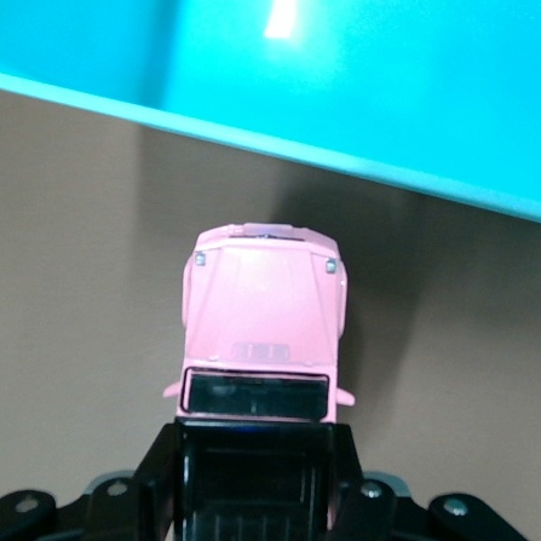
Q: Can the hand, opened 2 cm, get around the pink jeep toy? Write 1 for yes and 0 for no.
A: 0
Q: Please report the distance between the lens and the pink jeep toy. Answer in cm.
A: Somewhere near 13.9 cm.
